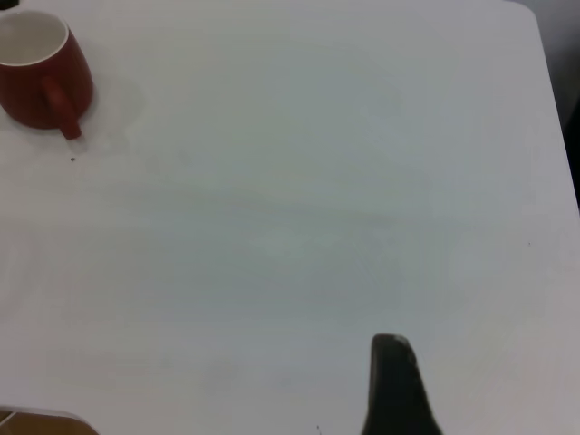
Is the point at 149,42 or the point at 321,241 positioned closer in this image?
the point at 321,241

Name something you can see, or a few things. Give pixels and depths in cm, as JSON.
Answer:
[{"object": "cup", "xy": [41, 78], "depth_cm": 50.8}]

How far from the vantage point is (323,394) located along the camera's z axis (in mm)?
455

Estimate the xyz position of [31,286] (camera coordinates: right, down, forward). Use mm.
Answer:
(-223, 57, 490)

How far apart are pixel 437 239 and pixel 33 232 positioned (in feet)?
1.247

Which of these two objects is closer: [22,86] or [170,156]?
[22,86]

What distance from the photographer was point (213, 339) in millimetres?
474

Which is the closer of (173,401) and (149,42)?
(173,401)

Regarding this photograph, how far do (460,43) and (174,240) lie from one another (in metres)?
0.418

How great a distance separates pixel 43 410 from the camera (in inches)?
17.27

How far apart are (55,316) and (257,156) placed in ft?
0.802

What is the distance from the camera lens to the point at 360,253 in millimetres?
522

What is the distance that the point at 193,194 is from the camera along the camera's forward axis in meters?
0.545

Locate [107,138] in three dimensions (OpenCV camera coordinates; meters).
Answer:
(-0.184, -0.087, 0.574)

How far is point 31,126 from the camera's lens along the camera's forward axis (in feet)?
1.852

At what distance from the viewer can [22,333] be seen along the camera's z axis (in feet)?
1.539

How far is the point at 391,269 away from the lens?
515 mm

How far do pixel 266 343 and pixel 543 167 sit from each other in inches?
13.60
